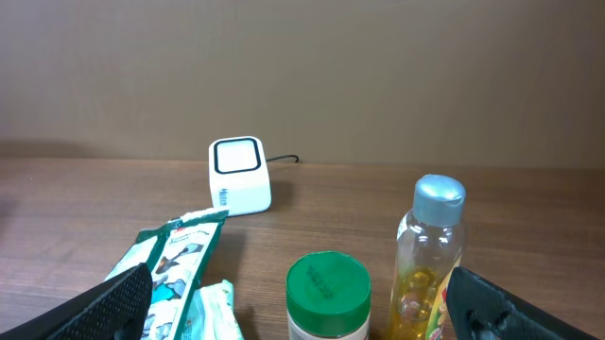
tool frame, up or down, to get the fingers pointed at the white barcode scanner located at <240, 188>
down

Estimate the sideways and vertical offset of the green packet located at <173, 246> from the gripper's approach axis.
left: 14.6 cm, down: 15.5 cm

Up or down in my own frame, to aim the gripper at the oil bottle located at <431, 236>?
down

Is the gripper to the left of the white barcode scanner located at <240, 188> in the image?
no

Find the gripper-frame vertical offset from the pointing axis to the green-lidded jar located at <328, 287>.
down: 10.1 cm

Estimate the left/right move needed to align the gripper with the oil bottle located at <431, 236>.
right: 8.6 cm

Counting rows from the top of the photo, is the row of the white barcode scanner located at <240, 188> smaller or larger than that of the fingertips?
smaller

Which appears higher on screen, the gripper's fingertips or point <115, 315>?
the gripper's fingertips

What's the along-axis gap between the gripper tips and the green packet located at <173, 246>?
approx. 20.8 cm

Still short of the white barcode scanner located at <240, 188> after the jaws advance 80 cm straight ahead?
no

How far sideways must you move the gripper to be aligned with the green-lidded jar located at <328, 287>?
right: 2.1 cm

